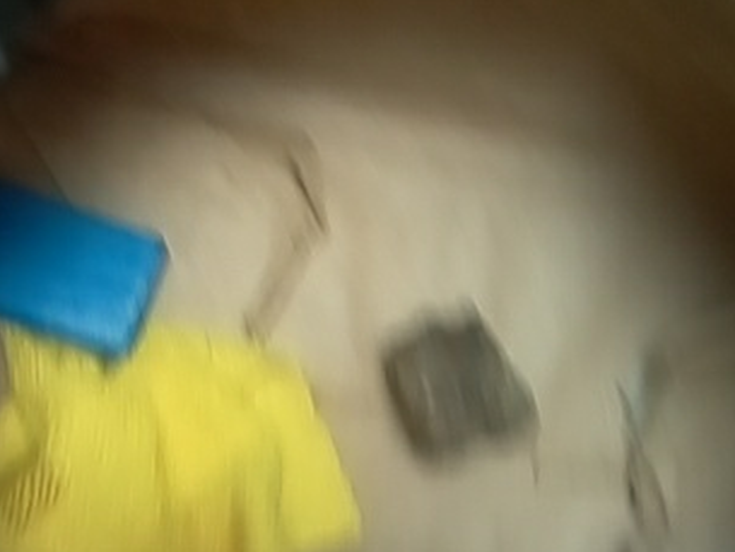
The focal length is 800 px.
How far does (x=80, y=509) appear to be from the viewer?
0.158 metres

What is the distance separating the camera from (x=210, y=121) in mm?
207

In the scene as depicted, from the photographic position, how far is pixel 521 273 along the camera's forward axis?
0.701 ft

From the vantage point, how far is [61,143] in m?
0.200

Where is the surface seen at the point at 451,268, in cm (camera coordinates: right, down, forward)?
(2.2, -0.2, 21.1)

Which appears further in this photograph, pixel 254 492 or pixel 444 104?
pixel 444 104

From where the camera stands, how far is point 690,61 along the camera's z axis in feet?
0.603

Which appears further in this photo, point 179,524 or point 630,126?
point 630,126

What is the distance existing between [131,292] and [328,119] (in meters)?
0.069

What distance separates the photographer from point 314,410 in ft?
0.640

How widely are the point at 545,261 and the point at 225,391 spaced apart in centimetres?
9.2

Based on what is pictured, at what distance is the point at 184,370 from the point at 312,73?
0.084 m

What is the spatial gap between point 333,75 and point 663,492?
0.139 m

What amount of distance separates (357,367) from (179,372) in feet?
0.159

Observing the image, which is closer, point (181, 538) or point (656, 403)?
point (181, 538)

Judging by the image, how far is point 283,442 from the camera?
0.611 feet

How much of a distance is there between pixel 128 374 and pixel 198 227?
1.82 inches

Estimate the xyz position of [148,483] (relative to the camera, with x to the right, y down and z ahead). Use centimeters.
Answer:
(-4.6, 4.3, 16.1)

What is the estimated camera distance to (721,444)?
212 millimetres

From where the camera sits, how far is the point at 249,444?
172 millimetres

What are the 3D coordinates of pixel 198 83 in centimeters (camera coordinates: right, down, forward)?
(-4.3, -4.9, 20.8)
